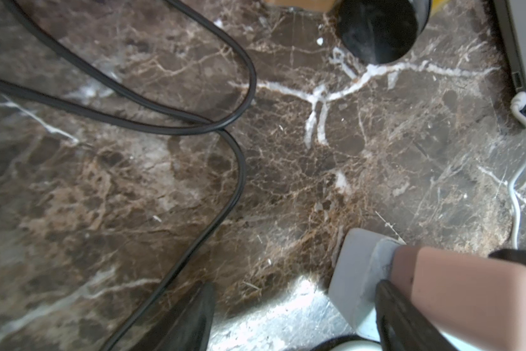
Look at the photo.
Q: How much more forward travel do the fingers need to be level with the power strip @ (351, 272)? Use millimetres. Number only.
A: 12
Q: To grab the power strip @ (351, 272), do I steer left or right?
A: right
